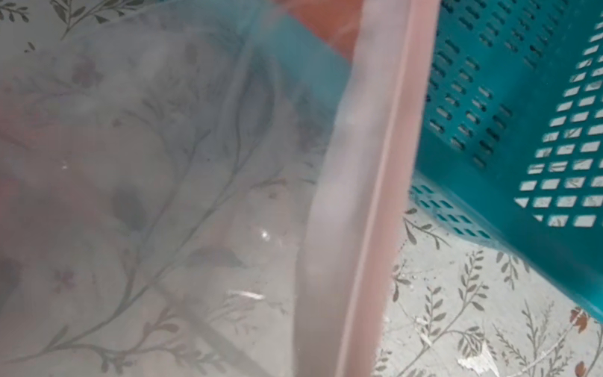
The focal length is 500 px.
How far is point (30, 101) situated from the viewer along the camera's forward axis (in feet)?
0.75

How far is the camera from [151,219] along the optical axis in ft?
0.75

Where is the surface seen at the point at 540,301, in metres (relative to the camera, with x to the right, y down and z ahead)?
(0.132, 0.057, 0.270)

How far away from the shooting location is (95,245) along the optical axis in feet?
0.73

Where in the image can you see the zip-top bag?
(83, 201)

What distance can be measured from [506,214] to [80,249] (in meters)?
0.17

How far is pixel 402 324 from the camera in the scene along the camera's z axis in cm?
24.9

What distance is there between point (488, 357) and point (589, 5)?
0.22 metres

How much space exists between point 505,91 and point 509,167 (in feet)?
0.15

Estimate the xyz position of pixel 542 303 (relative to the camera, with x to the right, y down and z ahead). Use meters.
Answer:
(0.132, 0.059, 0.269)

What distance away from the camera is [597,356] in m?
0.27

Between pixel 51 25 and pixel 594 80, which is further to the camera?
pixel 594 80

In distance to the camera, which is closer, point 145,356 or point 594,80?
point 145,356

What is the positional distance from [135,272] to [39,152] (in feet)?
0.21

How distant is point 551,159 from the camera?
253 millimetres

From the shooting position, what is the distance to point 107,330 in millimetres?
218

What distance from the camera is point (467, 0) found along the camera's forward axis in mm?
290
